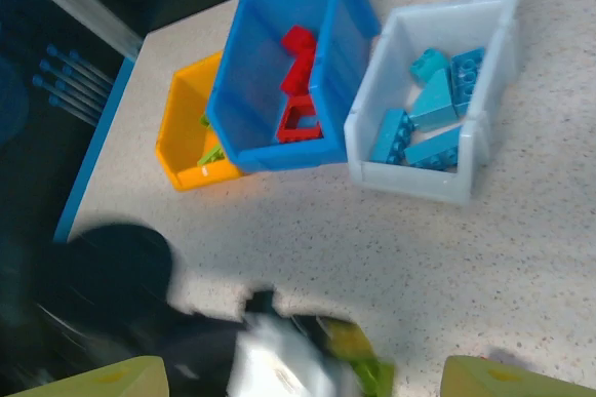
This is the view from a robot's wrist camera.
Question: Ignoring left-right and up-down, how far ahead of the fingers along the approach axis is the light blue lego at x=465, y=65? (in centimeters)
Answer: Roughly 36.5 cm.

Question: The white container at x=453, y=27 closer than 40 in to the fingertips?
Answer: yes

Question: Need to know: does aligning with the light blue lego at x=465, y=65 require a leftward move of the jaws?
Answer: no

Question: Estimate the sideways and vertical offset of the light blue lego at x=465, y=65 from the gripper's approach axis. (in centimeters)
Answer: Right by 16.7 cm; up by 4.0 cm.

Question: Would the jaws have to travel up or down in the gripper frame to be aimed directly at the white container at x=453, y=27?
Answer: Up.

